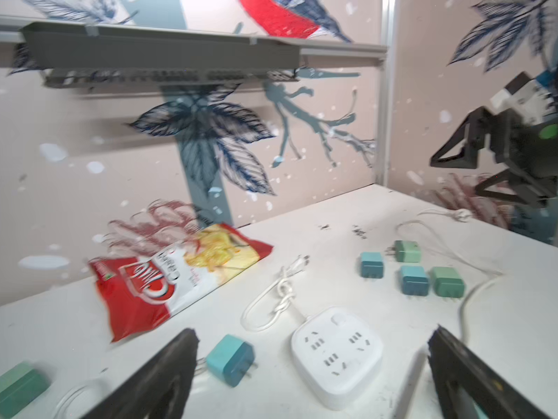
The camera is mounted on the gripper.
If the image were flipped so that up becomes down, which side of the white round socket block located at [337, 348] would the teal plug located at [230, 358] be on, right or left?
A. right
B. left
B
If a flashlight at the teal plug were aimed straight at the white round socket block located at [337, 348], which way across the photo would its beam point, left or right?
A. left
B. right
B
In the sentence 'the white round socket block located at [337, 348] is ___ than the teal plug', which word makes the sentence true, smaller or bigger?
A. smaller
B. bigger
B
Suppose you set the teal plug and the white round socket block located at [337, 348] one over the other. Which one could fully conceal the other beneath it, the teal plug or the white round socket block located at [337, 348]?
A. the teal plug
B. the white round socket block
B
